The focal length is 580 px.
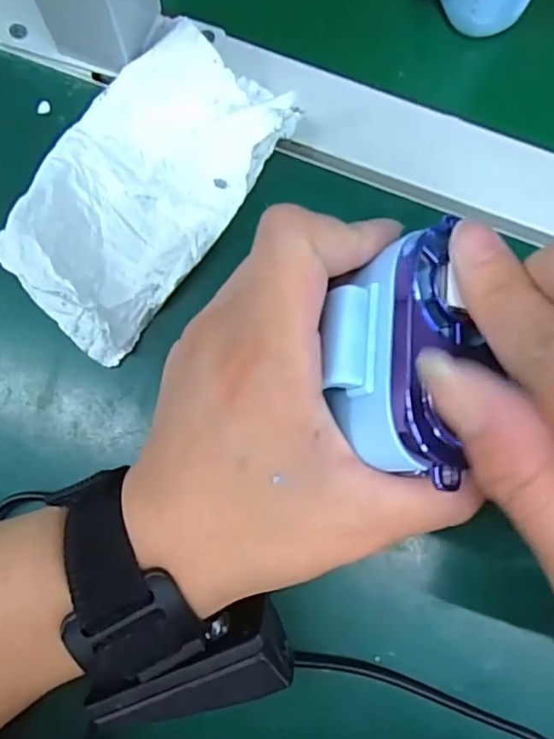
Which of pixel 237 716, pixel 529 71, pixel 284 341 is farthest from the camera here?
pixel 529 71

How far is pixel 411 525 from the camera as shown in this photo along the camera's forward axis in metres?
0.161

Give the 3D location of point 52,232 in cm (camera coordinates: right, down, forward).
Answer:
(-9.3, -5.7, 23.7)

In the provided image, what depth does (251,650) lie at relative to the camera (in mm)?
192

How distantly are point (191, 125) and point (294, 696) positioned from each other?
0.251 meters

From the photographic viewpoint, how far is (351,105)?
10.68 inches

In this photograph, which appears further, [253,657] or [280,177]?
[280,177]

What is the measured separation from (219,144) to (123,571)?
186 mm

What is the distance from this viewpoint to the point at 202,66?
25.2cm

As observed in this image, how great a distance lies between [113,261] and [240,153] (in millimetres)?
74

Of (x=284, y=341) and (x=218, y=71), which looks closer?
(x=284, y=341)

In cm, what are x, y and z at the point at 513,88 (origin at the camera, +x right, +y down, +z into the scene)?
(20.0, -23.7, 49.3)

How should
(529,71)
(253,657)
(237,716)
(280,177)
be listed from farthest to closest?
(529,71) → (280,177) → (237,716) → (253,657)

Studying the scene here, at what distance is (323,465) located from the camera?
15.4 centimetres

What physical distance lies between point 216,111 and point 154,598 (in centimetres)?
20.5

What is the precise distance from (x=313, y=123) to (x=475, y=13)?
0.090 metres

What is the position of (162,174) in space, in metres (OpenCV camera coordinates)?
(-0.052, -0.088, 0.260)

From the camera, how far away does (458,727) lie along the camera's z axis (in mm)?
237

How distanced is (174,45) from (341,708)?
0.290m

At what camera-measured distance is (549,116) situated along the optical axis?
0.492 m

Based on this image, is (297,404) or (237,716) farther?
(237,716)

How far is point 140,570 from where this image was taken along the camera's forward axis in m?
0.163

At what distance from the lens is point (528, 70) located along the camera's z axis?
0.484 metres
